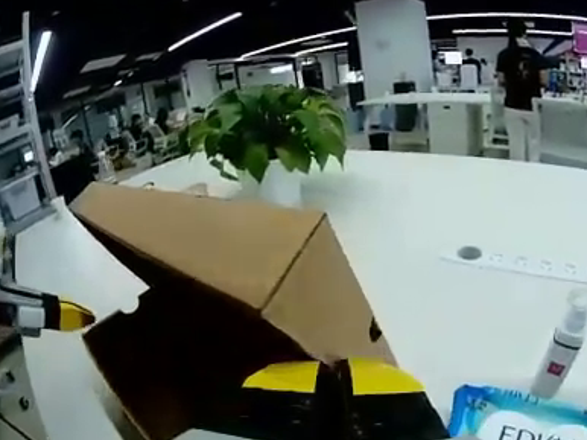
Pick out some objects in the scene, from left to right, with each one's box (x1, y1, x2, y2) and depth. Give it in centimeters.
green potted plant: [187, 85, 347, 206], 63.5 cm
white office chair: [459, 64, 479, 91], 478.7 cm
white office chair: [485, 88, 508, 155], 272.0 cm

